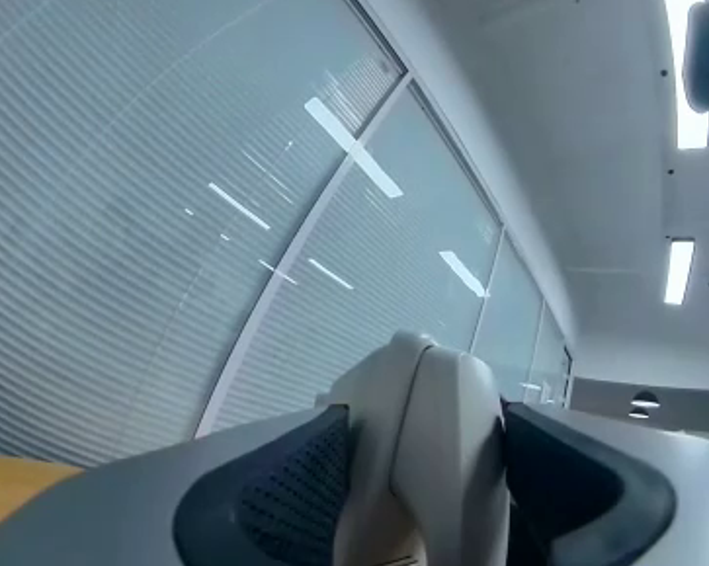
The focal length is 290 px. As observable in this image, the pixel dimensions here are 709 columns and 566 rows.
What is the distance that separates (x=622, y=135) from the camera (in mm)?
1634

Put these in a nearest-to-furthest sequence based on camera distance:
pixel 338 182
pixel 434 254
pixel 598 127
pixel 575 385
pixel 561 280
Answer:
pixel 338 182, pixel 434 254, pixel 598 127, pixel 561 280, pixel 575 385

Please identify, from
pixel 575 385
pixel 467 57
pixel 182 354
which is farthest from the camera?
pixel 575 385

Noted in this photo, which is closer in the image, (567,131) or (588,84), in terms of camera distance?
(588,84)

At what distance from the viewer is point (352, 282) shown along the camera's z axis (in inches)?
39.36

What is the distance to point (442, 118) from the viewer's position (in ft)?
4.100

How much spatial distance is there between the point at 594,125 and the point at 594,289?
242.4 centimetres

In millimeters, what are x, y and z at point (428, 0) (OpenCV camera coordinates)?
(315, -1565, 1201)

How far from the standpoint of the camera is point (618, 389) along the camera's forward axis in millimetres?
3050

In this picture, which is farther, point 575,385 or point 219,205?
point 575,385

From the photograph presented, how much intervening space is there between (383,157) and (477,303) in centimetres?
93.9

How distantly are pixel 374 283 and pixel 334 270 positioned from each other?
0.172m

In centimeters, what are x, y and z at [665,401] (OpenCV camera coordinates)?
(458.1, 196.9, 278.5)

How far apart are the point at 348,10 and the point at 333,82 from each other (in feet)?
1.234

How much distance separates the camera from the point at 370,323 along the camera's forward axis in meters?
1.048

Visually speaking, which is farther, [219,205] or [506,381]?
[506,381]

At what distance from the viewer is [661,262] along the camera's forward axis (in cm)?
226.7

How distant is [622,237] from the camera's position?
2.366m

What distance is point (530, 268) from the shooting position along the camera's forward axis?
6.693ft

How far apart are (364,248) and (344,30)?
84.7cm

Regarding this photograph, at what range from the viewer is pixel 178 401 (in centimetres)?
69.0

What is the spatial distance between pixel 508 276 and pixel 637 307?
3.050 m

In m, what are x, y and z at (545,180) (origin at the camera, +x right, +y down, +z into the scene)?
(1.841, -1.022, 2.383)
